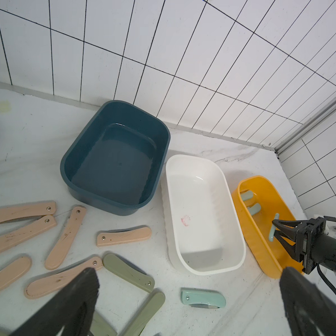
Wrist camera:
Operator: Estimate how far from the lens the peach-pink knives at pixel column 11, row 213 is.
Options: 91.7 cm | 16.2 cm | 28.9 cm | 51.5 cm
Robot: 28.9 cm
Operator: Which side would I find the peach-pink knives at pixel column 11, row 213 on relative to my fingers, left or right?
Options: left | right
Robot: left
